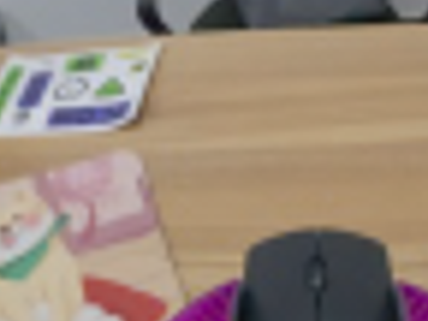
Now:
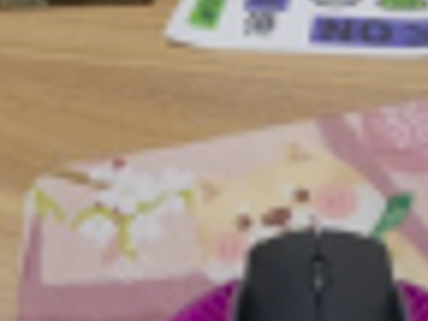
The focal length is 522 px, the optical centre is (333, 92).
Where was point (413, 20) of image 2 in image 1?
[109, 104]
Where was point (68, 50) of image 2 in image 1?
out of view
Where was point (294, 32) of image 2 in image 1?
[39, 121]
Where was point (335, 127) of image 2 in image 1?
[42, 180]
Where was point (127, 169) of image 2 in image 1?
out of view
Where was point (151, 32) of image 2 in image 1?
out of view
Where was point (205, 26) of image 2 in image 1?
out of view
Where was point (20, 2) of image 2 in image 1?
out of view
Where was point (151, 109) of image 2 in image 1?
out of view
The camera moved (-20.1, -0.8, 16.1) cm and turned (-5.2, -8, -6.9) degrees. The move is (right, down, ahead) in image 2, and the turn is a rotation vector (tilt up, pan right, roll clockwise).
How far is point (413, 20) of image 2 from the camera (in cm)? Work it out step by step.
In image 1: (109, 104)
Lens distortion: too large to triangulate
Depth by eye ~ 34.3 cm
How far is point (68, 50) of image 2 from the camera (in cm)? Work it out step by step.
In image 1: out of view, so can't triangulate
Depth by eye ~ 32.0 cm
